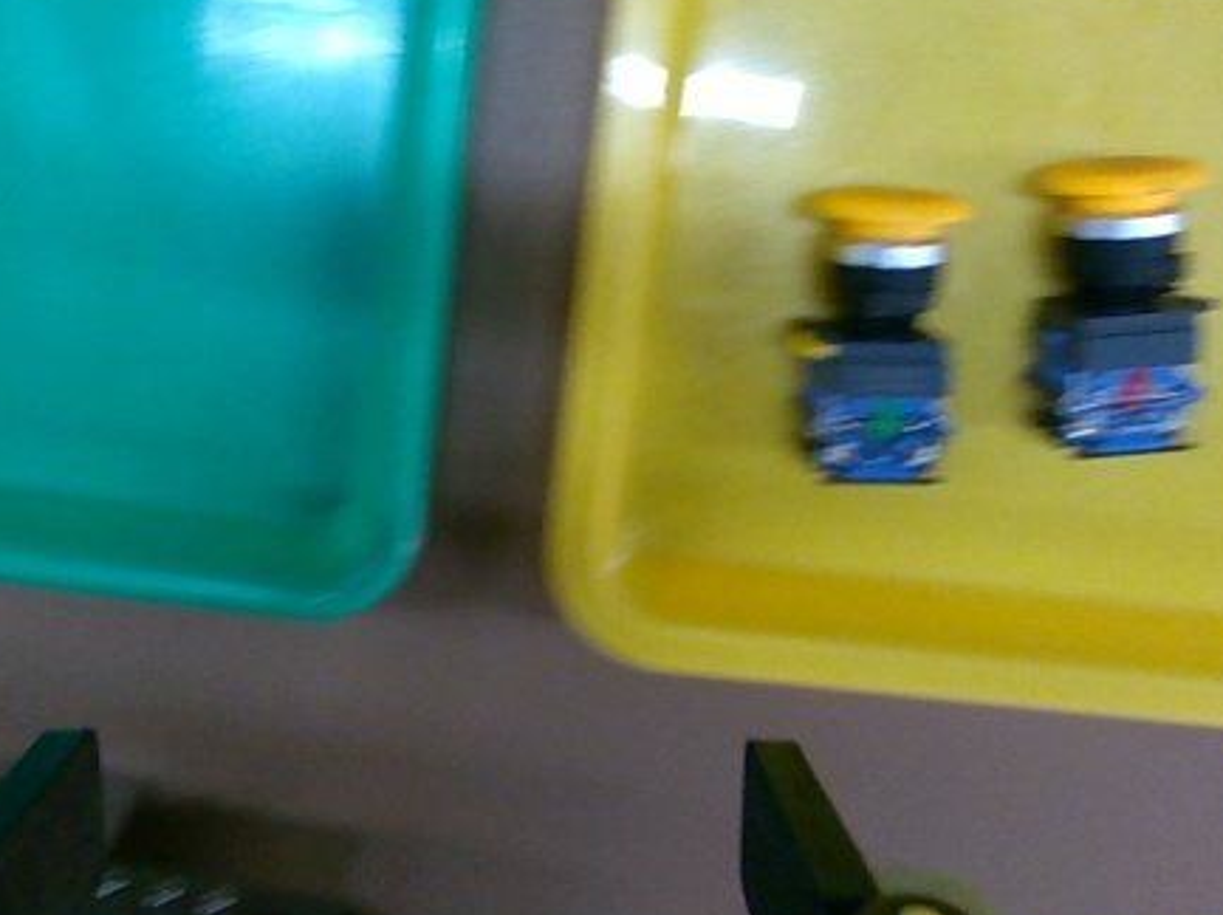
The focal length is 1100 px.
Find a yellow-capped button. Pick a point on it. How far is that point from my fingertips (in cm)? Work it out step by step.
Where the fingertips would meet: at (432, 767), depth ≈ 16.4 cm
Yellow-capped button: at (896, 216), depth ≈ 28.8 cm
Ahead = object depth - fingertip depth = 28.8 - 16.4 = 12.4 cm
Right of the fingertips ≈ 11.4 cm
Down from the fingertips ≈ -10.0 cm
Distance = √(ahead² + right² + down²) = √(12.4² + 11.4² + (-10.0)²) = 19.6 cm
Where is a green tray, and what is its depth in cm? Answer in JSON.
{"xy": [35, 24], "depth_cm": 29.9}
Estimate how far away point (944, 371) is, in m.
0.293
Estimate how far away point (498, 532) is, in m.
0.329
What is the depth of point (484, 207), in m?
0.309
